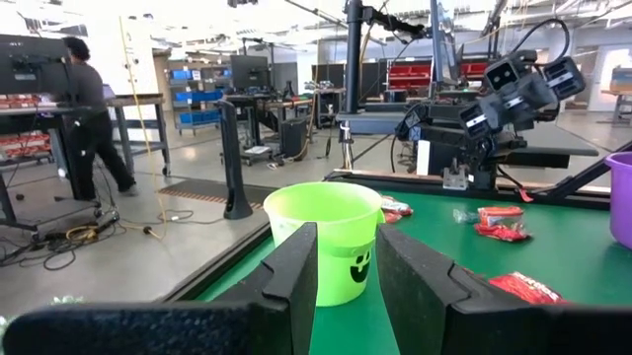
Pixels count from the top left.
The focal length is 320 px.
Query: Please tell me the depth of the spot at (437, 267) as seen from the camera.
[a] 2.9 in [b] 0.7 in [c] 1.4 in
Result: [a]
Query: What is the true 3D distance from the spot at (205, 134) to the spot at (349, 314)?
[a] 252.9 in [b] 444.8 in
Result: [a]
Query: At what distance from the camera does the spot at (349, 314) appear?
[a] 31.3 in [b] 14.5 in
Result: [b]
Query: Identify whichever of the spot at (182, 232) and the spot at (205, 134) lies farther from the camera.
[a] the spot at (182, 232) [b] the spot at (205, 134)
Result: [b]
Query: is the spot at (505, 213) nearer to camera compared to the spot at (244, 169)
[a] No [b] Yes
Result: [b]
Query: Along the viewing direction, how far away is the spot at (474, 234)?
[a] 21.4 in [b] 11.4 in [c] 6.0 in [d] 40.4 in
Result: [a]
